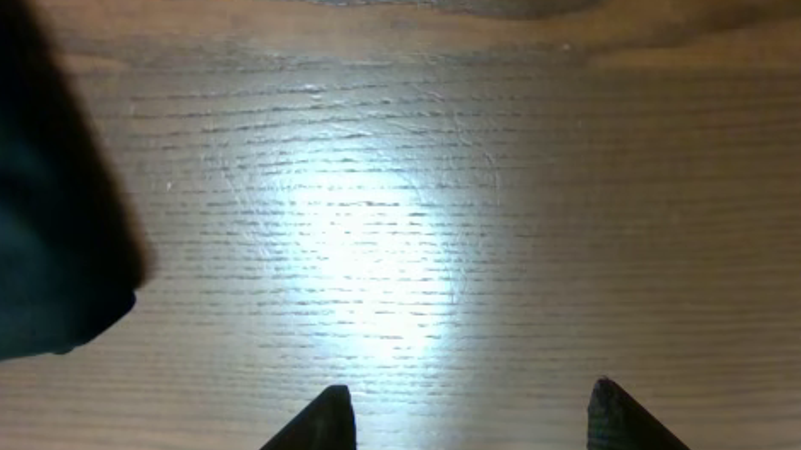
What's the approach distance from the fingertips to the dark fabric @ <34, 266>?
a. 4.6 cm b. 8.1 cm
b

sideways move needed to align with the dark fabric @ <34, 266>?
a. right: 13.9 cm b. left: 13.9 cm
b

